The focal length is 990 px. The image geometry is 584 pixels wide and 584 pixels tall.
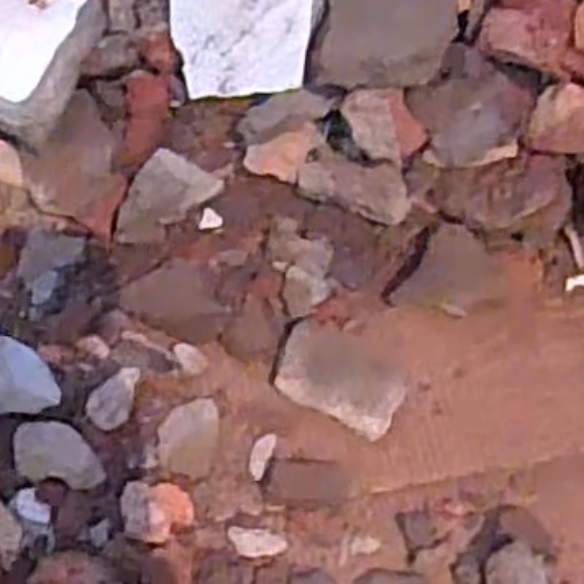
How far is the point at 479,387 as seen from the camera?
610 mm

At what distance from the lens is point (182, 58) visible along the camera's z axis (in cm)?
58.7

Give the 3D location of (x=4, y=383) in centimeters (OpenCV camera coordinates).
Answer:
(-15.7, 5.0, 53.3)

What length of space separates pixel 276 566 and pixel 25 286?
221 mm

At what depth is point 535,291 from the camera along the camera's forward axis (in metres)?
0.63

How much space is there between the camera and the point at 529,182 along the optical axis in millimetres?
607

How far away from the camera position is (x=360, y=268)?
62.8 cm

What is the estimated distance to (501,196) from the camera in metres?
0.61

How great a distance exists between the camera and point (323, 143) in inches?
23.98

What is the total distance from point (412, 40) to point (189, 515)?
28.7 cm

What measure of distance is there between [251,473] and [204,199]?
0.564 feet

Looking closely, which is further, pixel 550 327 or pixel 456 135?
pixel 550 327

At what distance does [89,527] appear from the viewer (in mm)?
548

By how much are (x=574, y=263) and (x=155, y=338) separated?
26.8 centimetres

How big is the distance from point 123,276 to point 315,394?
0.14m

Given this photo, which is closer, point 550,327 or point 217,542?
point 217,542

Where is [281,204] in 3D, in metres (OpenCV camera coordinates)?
(-0.007, -0.056, 0.627)

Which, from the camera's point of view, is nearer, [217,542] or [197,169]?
[217,542]

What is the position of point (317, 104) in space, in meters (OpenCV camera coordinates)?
(0.015, -0.111, 0.582)

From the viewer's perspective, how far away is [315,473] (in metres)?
0.59

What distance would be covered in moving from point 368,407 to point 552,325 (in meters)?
0.13
